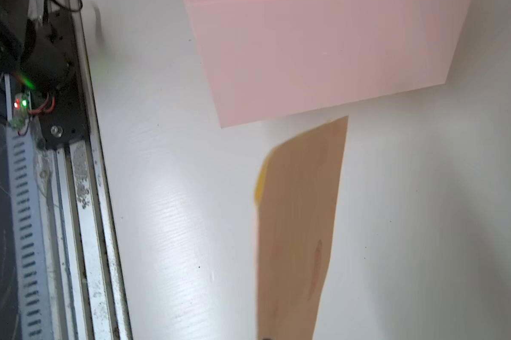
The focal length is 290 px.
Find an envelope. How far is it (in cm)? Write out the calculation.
Location: (323, 26)
Edge pixels: (195, 36), (458, 36)
Size in the image = 458 - 195 = 263 px
Real size ≈ 22.5 cm
Depth = focal length × real size / size in the image = 290 × 22.5 / 263 = 24.8 cm
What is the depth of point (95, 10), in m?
0.431
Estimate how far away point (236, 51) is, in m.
0.240
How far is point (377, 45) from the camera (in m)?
0.247
